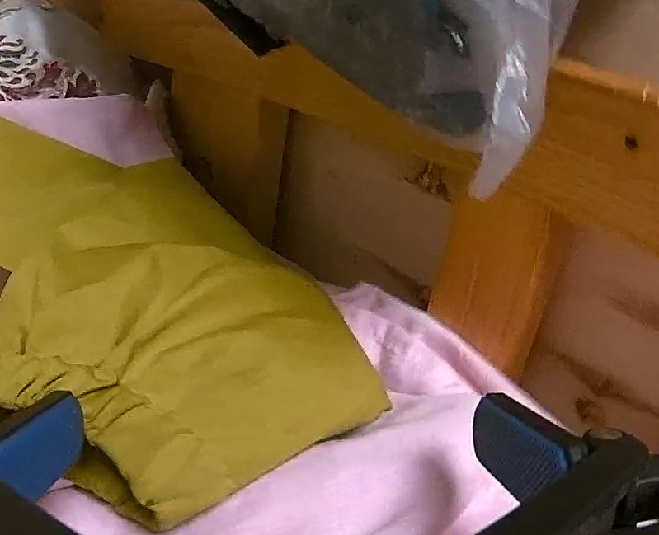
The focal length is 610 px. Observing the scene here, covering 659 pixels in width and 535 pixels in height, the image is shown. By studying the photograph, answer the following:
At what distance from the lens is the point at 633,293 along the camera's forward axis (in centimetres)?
21.9

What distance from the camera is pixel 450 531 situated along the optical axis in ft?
0.54

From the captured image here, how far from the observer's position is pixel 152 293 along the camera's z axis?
0.691 feet

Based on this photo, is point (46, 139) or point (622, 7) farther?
point (46, 139)

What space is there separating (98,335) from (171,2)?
321 millimetres

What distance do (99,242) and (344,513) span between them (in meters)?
0.16

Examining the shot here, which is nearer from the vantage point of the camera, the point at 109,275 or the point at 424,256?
the point at 109,275

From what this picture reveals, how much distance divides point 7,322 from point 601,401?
237mm

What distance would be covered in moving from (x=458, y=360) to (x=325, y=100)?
143 millimetres

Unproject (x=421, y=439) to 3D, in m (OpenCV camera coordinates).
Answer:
(0.031, 0.057, 0.195)

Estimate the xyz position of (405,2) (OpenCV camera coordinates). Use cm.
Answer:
(2.0, -6.6, 14.3)

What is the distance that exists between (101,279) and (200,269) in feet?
0.12

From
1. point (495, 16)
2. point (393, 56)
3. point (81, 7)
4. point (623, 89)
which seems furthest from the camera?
point (81, 7)

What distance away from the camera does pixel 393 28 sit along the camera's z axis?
0.15 m

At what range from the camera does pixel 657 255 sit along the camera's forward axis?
0.612 ft

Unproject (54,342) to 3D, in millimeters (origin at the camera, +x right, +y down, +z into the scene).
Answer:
(-90, 25, 185)

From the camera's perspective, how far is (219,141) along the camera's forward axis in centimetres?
37.8

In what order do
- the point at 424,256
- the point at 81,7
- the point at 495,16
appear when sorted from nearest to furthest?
the point at 495,16, the point at 424,256, the point at 81,7

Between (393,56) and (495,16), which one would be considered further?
(393,56)

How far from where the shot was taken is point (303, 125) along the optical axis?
1.136 ft

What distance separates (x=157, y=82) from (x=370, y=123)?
0.22 metres

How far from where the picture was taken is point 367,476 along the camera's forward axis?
176 millimetres

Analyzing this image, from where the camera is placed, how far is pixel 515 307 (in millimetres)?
240
